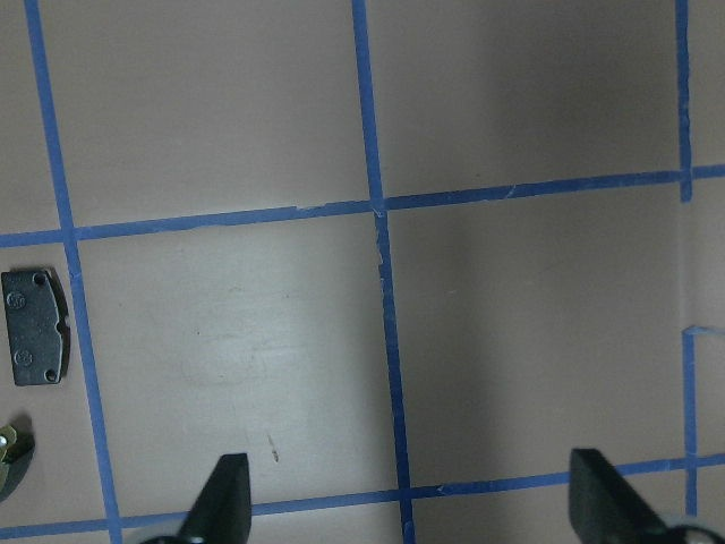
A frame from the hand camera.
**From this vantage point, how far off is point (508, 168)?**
40.8cm from the camera.

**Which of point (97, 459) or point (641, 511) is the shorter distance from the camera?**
Point (641, 511), it seems.

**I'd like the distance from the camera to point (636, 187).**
Approximately 41.1cm.

